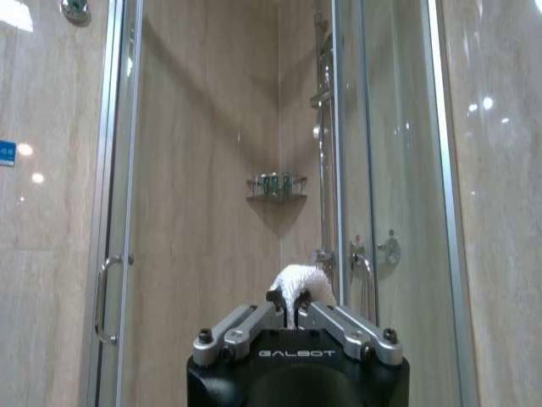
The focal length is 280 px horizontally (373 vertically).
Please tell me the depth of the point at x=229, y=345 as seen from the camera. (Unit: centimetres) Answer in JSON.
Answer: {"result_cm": 12.4}
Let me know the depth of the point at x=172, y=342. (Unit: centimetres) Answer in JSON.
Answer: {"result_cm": 116.7}
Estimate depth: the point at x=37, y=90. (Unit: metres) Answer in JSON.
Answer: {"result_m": 1.003}
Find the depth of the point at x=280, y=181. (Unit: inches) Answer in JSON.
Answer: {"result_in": 57.1}
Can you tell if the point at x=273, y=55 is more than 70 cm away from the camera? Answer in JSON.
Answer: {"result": true}
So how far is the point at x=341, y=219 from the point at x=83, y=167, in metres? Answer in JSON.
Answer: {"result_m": 1.007}
